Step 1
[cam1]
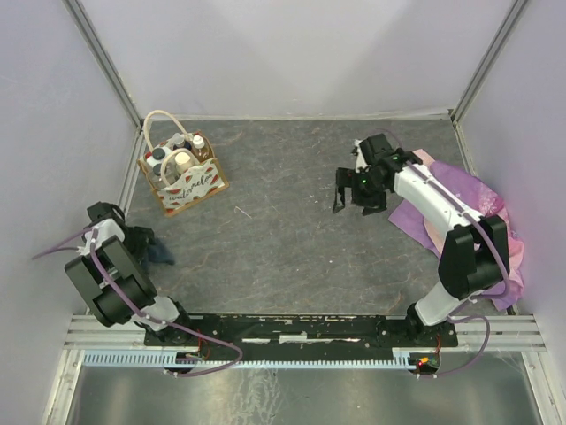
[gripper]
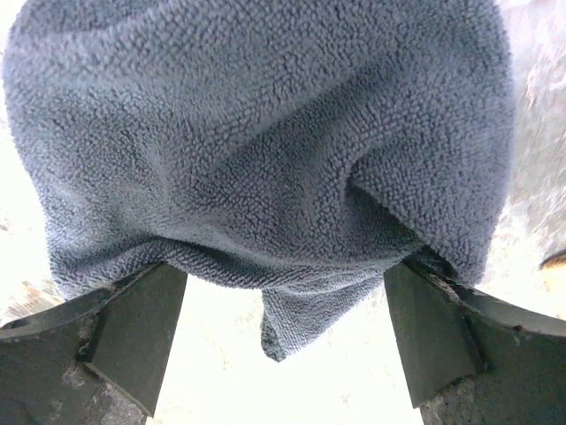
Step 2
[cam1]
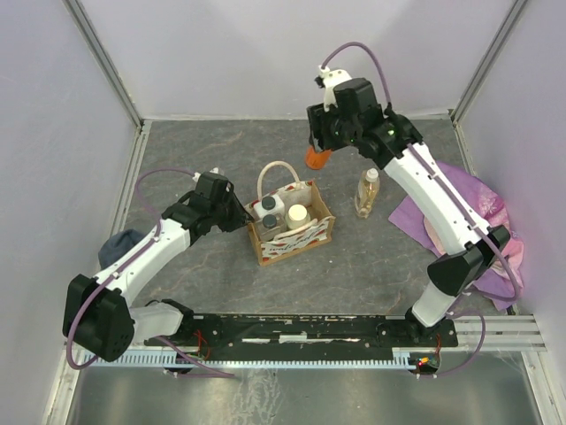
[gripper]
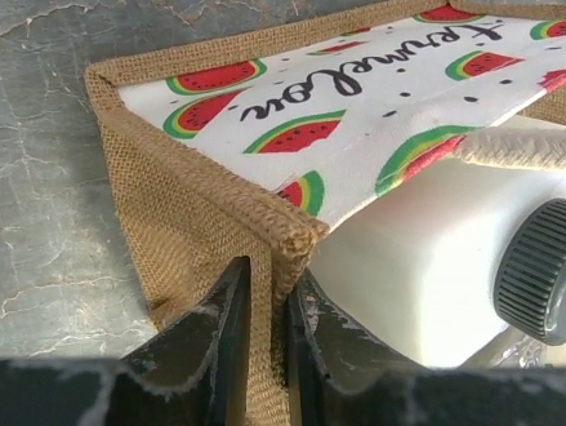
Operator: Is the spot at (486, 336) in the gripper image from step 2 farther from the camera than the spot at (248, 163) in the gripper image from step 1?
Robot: yes
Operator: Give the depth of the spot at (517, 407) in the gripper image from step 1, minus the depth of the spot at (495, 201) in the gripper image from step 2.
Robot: -5.7 cm
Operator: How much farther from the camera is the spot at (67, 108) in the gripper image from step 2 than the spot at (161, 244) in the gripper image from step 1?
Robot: 9.7 cm
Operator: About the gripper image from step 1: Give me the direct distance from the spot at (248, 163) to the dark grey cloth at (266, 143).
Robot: approx. 0.8 cm
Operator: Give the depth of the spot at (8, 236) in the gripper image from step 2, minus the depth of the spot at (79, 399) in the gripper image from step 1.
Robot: 14.3 cm
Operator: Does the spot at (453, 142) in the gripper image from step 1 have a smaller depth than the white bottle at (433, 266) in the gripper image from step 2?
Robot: yes
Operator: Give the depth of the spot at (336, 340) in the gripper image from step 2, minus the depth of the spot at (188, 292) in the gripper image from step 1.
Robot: -8.1 cm
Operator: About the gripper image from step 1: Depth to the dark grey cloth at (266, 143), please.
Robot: approx. 9.7 cm
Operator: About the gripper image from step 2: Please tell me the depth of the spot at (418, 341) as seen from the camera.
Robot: approx. 12.9 cm
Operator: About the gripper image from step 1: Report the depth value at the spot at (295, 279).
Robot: approx. 12.1 cm
